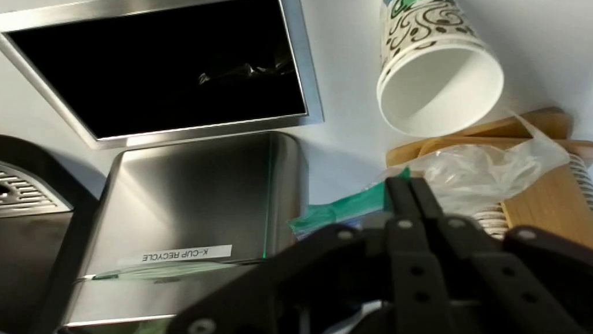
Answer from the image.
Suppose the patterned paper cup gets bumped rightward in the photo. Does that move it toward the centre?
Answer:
No
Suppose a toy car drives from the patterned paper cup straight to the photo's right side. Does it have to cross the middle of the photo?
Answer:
No
